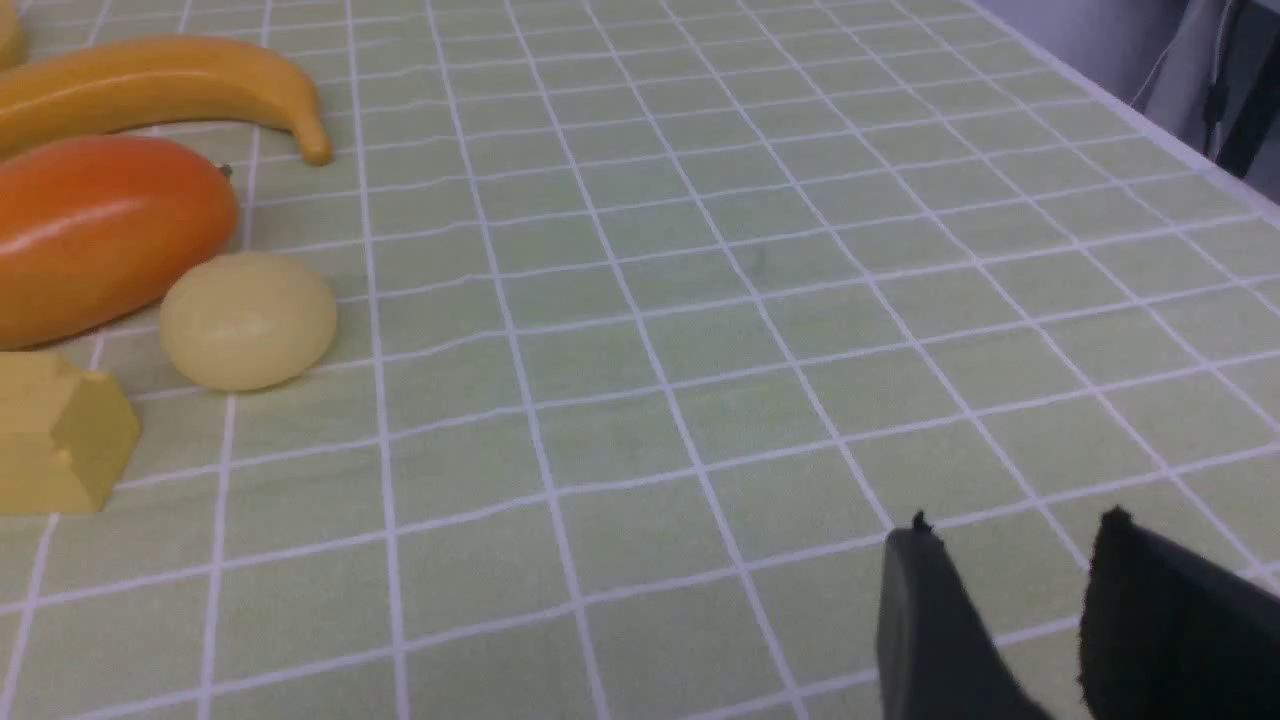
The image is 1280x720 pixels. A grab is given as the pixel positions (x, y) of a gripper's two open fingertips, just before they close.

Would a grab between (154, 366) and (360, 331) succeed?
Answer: Yes

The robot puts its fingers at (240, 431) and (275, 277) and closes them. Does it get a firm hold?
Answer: Yes

